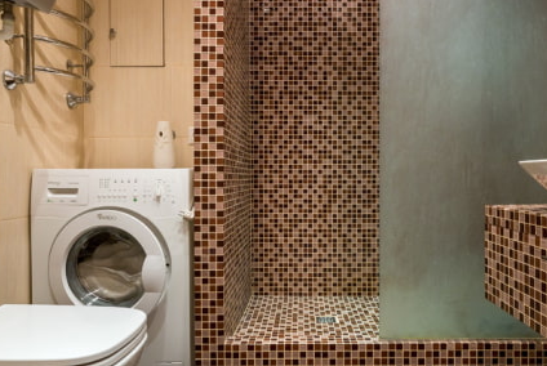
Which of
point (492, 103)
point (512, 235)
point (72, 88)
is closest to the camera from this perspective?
point (512, 235)

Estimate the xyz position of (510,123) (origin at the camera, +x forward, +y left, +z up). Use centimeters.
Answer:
(191, -96, 24)

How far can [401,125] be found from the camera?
1947mm

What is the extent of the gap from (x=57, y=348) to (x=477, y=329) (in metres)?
1.56

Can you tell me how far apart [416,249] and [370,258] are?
35.7 inches

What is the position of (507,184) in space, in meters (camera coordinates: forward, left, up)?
(1.92, -0.96, -0.01)

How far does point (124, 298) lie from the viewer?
215 centimetres

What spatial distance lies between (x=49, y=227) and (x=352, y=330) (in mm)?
1369

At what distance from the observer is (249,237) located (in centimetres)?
282

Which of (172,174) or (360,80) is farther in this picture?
(360,80)

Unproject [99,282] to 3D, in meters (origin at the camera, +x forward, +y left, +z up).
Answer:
(2.18, 0.74, -0.43)

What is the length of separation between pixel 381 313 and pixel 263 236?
1.05 metres

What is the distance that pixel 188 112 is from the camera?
2.61 metres

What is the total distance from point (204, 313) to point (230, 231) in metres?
0.36

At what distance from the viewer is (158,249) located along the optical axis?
2033mm

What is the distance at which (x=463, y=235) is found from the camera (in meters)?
1.94

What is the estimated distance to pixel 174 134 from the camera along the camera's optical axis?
2619 mm

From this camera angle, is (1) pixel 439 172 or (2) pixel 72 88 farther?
(2) pixel 72 88

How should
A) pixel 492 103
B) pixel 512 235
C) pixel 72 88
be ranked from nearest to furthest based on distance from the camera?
pixel 512 235, pixel 492 103, pixel 72 88

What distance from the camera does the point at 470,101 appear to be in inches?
75.3

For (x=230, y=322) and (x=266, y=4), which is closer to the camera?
(x=230, y=322)

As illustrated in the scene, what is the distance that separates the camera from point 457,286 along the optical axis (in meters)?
1.95

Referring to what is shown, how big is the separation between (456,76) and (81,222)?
5.38ft
